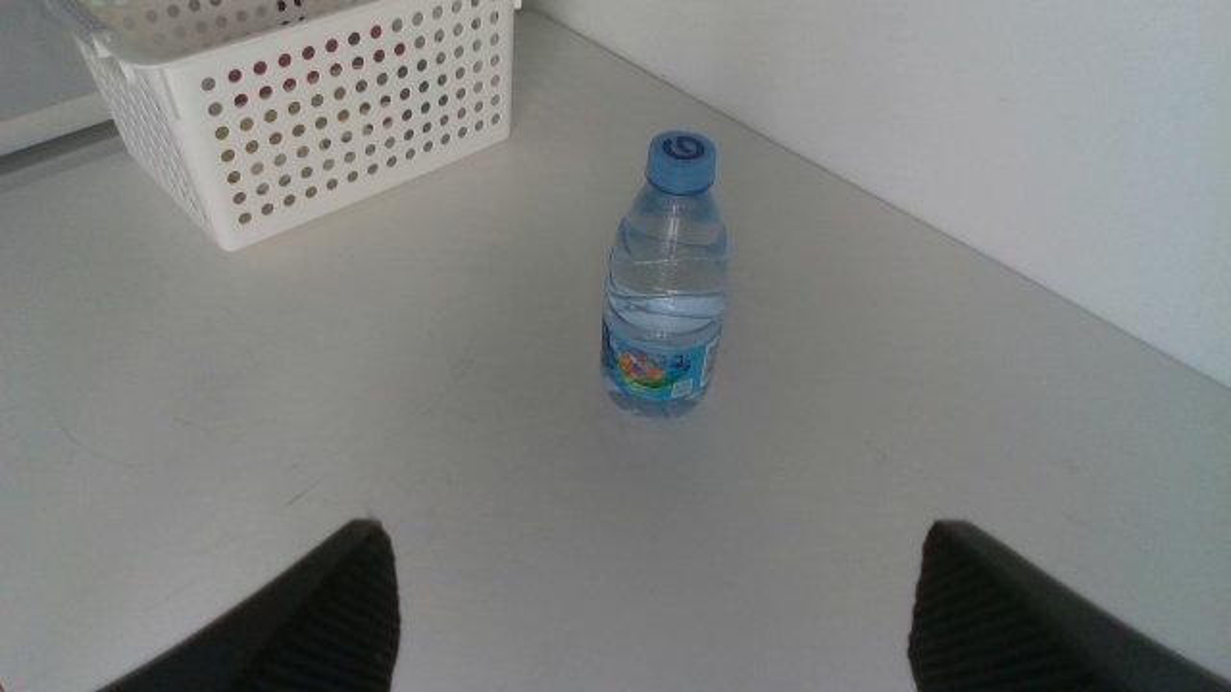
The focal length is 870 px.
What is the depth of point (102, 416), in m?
0.486
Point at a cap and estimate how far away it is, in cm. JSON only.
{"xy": [681, 162], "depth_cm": 39.4}
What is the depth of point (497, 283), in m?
0.581
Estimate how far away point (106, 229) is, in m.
0.600
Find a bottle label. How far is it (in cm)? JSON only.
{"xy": [660, 375], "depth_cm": 46.4}
